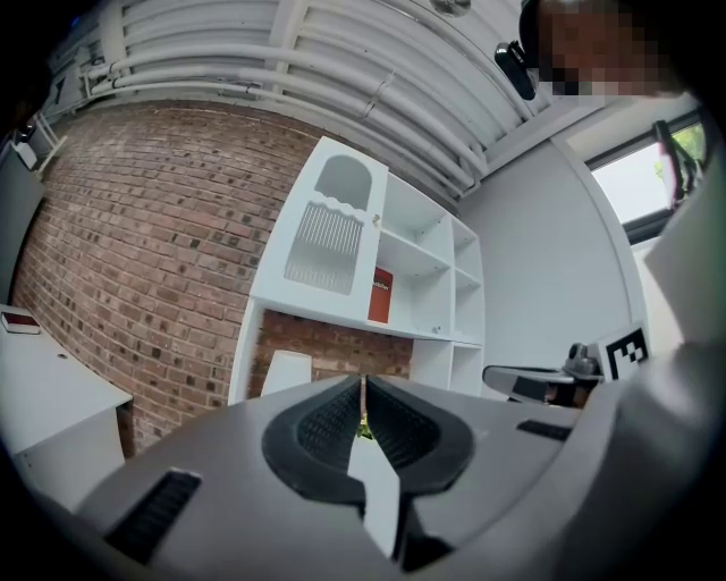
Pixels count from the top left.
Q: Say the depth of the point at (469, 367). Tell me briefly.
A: The z-distance from the camera to the point at (469, 367) is 0.760 meters.
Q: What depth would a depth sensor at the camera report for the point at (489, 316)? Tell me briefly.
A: The point at (489, 316) sits 1.053 meters from the camera.
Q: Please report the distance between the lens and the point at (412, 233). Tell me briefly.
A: The point at (412, 233) has a depth from the camera of 0.991 meters.
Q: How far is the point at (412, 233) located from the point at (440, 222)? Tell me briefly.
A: The distance from the point at (412, 233) to the point at (440, 222) is 0.189 meters.
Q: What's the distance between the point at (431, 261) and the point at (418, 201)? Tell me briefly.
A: The point at (418, 201) lies at a distance from the point at (431, 261) of about 0.328 meters.
